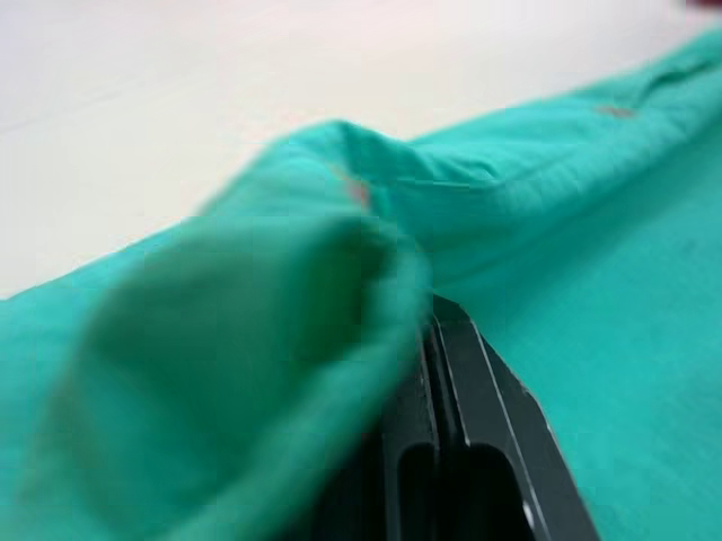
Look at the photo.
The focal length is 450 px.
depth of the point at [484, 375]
6.5 cm.
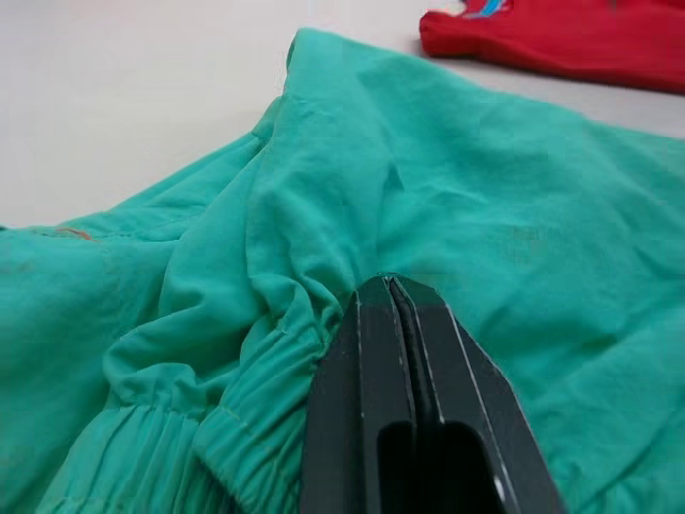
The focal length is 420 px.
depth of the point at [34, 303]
8.3 cm.
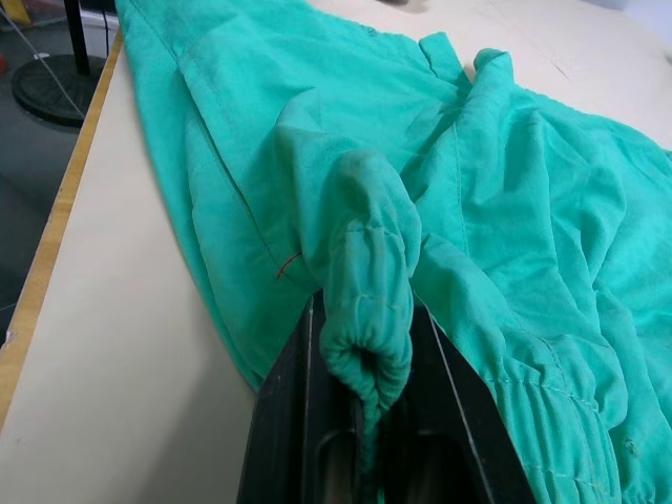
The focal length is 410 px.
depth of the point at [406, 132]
20.4 cm.
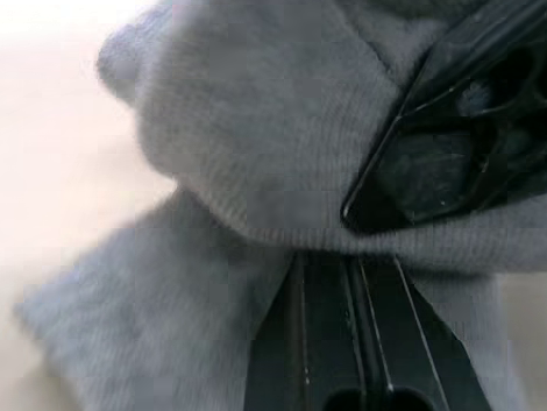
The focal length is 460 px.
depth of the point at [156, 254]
9.3 cm.
